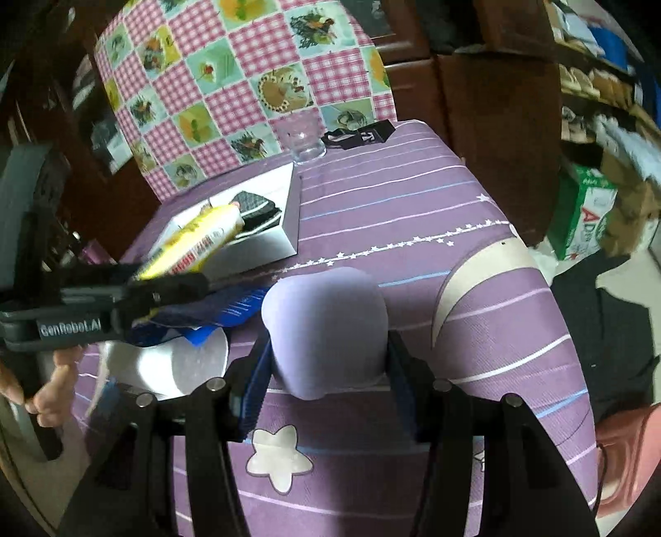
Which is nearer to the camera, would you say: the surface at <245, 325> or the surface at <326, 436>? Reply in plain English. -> It's the surface at <326, 436>.
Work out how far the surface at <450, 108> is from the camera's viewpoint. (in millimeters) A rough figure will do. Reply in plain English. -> Maybe 450 mm.
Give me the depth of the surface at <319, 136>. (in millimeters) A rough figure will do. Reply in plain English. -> It's 445 mm away.
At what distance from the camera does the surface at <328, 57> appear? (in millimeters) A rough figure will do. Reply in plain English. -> About 379 mm.
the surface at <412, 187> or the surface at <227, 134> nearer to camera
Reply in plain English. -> The nearer one is the surface at <412, 187>.
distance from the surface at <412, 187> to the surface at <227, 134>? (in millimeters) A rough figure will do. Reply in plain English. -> Looks like 499 mm.
